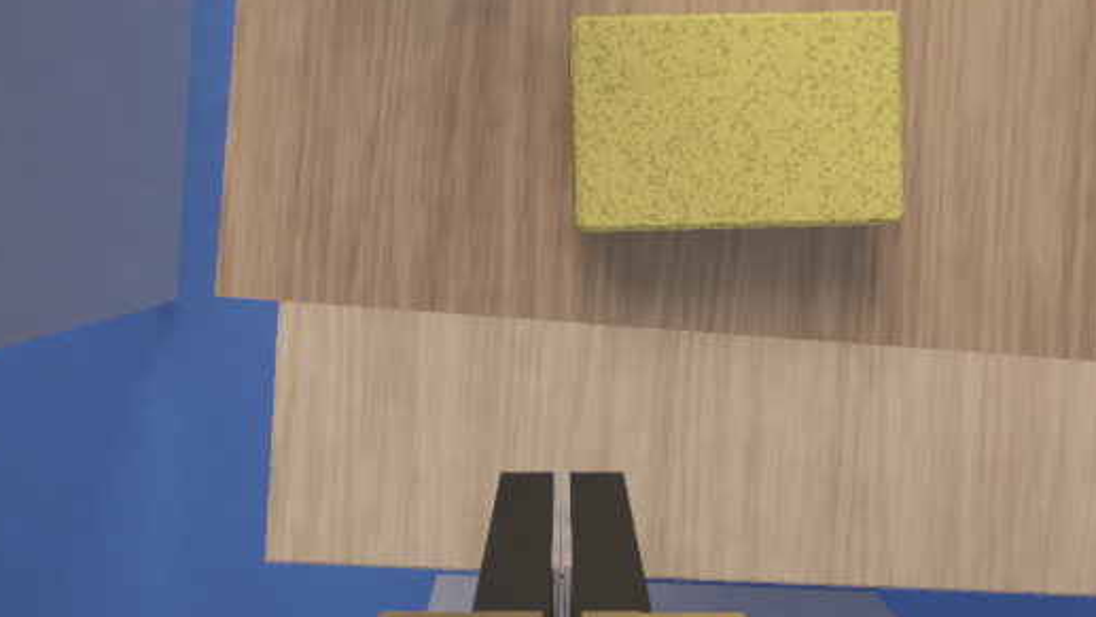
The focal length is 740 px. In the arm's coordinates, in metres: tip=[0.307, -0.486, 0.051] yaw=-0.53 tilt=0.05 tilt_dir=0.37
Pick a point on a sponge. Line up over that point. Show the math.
Sponge: at (736, 121)
Going straight down, the gripper lands at: (552, 385)
Gap right in the picture ≈ 0.059 m
Gap up in the picture ≈ 0.094 m
Picture right, in the arm's axes = (cos(yaw), sin(yaw)) = (cos(-0.53), sin(-0.53)) = (0.863, -0.506)
Picture up, in the arm's axes = (-sin(yaw), cos(yaw)) = (0.506, 0.863)
Move = gap right * picture right + gap up * picture up = 0.059 * (0.863, -0.506) + 0.094 * (0.506, 0.863) = (0.098, 0.051) m
Target = tip + move = (0.307, -0.486) + (0.098, 0.051) = (0.405, -0.435) m
Length of the move = sqrt(0.098^2 + 0.051^2) = 0.110 m
Lined up before moving (within 0.02 m)? 0.110 >= 0.02, so no
